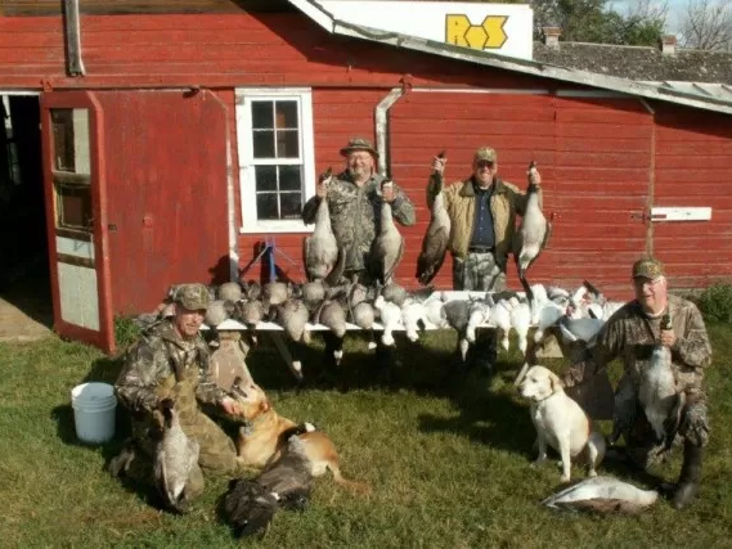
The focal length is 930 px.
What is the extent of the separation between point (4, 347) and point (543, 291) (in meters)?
5.71

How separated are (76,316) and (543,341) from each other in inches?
204

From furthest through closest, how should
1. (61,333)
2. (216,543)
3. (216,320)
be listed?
1. (61,333)
2. (216,320)
3. (216,543)

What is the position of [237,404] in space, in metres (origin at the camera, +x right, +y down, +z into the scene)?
(-0.86, 0.87, 6.19)

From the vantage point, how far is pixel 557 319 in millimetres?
6829

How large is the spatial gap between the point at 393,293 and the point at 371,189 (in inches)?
39.6

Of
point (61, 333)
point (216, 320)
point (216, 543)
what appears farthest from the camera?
point (61, 333)

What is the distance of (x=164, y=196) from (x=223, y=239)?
82cm

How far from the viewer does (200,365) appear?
20.7 ft

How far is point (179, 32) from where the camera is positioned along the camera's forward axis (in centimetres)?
1028

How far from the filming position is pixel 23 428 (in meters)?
7.19

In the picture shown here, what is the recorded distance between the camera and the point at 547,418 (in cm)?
605

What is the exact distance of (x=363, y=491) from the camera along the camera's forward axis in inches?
237

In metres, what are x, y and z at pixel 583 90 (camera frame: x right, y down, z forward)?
(2.48, -2.10, 10.56)

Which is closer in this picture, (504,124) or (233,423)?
(233,423)

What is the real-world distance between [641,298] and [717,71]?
3420 centimetres

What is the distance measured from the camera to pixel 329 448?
6.24m

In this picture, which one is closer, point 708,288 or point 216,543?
point 216,543

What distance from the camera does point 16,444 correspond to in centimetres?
687

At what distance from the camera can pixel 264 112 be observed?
10501 mm

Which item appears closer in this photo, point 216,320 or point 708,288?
point 216,320

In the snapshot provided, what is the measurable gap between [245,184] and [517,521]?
5.98 meters

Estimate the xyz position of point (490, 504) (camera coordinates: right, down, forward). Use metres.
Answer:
(0.79, 1.46, 5.88)
